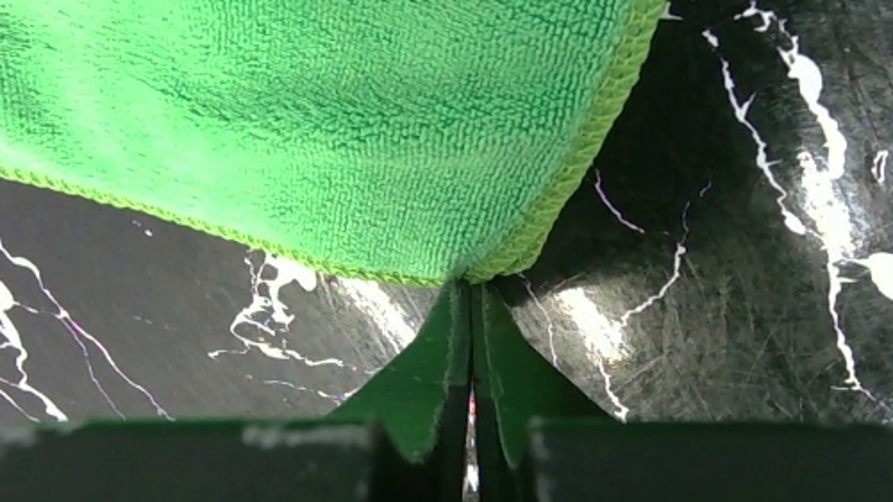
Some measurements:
**is the gripper right of the green cloth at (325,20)
Yes or no?**
yes

**Going 10 mm along the direction the fingers point: short of the green cloth still? Yes or no?**
yes

